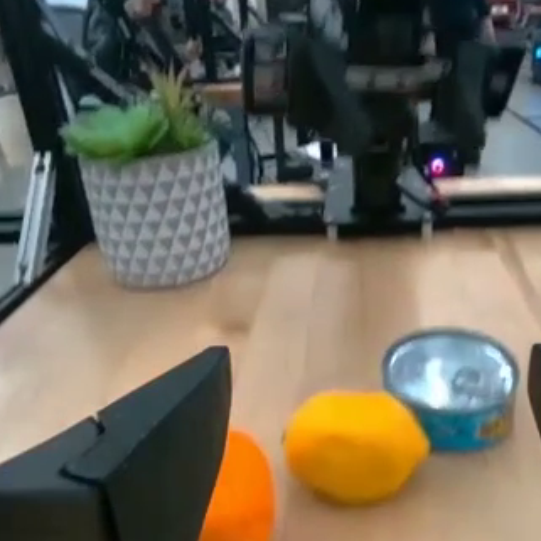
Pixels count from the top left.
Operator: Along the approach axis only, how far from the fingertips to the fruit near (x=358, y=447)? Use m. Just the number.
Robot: 0.134
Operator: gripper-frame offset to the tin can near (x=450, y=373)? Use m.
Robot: 0.062 to the right; 0.124 down; 0.204 forward
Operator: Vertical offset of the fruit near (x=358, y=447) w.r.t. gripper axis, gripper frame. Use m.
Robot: 0.125 down
